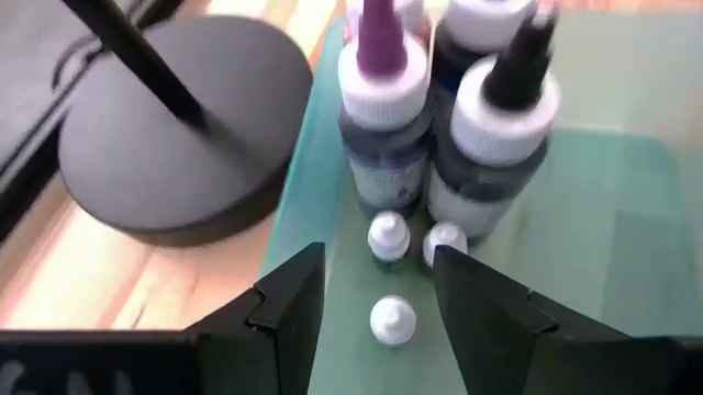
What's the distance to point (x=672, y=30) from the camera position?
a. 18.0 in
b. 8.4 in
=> b
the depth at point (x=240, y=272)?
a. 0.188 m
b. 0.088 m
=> a
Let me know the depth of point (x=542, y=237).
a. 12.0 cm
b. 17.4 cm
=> b
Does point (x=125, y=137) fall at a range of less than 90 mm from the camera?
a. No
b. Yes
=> a
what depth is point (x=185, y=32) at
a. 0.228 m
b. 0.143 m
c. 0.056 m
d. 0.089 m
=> a
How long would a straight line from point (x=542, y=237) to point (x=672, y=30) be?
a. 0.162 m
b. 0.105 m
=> a
